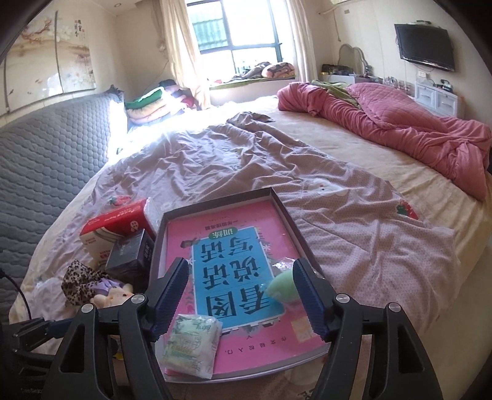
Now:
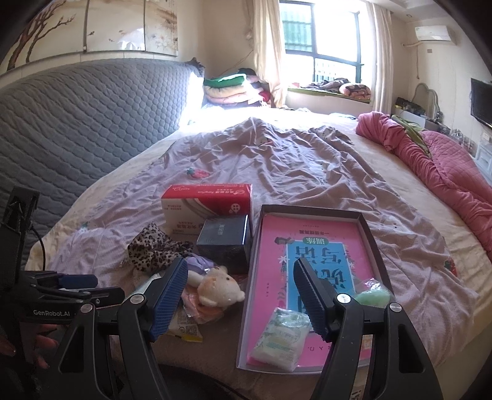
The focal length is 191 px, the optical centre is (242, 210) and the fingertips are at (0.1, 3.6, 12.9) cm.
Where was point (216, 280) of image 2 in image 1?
[113, 298]
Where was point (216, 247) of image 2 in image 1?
[119, 267]
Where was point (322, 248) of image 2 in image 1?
[230, 239]
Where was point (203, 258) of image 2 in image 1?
[110, 280]
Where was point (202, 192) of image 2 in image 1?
[107, 219]
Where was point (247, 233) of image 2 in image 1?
[144, 246]
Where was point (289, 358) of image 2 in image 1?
[193, 366]
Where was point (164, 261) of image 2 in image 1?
[88, 291]
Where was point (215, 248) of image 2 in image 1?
[119, 269]
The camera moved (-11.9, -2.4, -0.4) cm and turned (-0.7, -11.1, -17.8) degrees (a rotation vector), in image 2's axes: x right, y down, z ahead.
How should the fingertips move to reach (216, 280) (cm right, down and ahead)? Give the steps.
Same point in image 1: (113, 298)
Lens distortion: too large to triangulate
Depth by eye: about 21.3 cm
Right of the camera: about -3.1 cm
Down from the camera: about 8.2 cm
From the fingertips = (right, down, depth) - fingertips = (-3.1, 8.2, 21.3) - (0.1, 3.6, 12.9) = (-3.2, 4.6, 8.4) cm
Is that point where the fingertips would close? no
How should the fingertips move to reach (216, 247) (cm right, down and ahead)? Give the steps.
Same point in image 1: (119, 267)
Lens distortion: too large to triangulate
Depth by eye: about 27.4 cm
Right of the camera = (x - centre x) * depth / focal length = (216 - 242) * 27.4 / 191 = -3.7 cm
Down from the camera = (y - centre y) * depth / focal length = (247 - 210) * 27.4 / 191 = 5.3 cm
From the fingertips = (right, down, depth) - fingertips = (-3.7, 5.3, 27.4) - (0.1, 3.6, 12.9) = (-3.8, 1.7, 14.5) cm
Is that point where the fingertips would close? no
